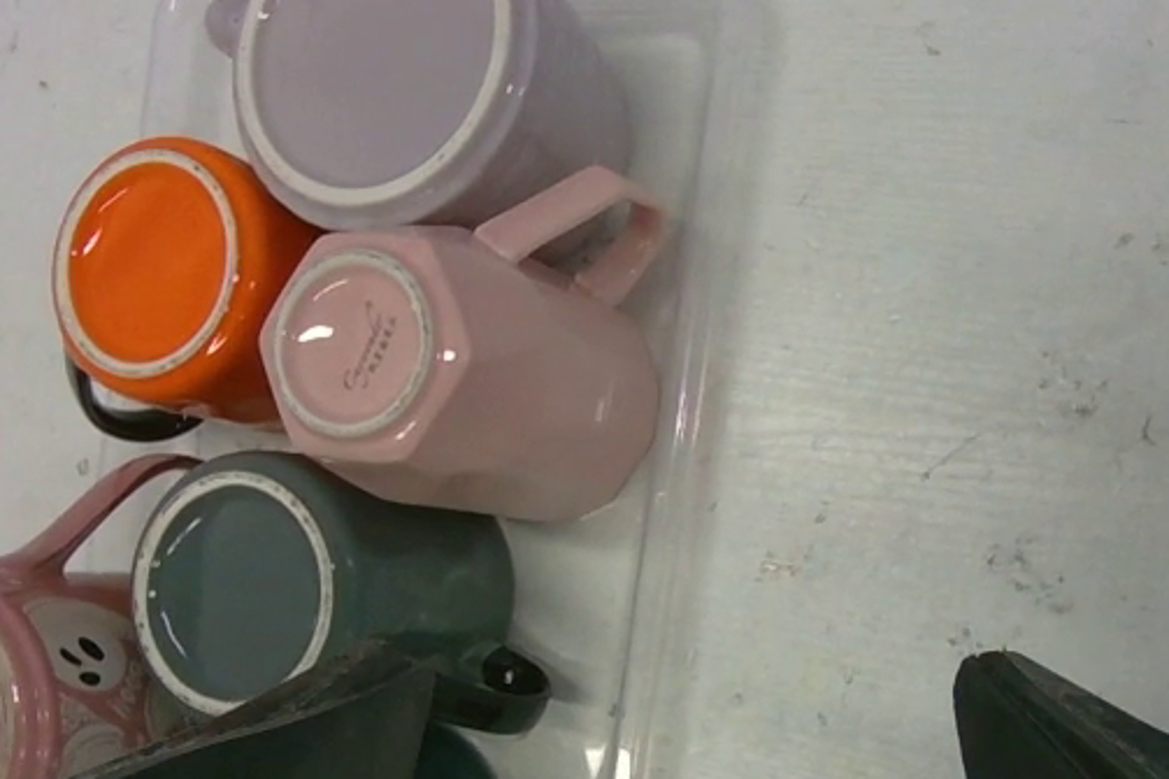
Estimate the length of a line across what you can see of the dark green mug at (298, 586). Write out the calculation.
True span: about 11.7 cm
Endpoints: (133, 577), (513, 600)
Span in pixels = sqrt((513 - 133)^2 + (600 - 577)^2) = 381 px
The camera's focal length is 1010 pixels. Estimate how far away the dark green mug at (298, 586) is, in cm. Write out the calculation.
Depth = focal length * true span / span in pixels = 1010 * 11.7 / 381 = 31.0 cm
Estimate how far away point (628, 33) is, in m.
0.350
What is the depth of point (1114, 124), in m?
0.302
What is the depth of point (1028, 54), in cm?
31.0
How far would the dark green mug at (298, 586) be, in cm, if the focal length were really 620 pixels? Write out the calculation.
Depth = focal length * true span / span in pixels = 620 * 11.7 / 381 = 19.0 cm
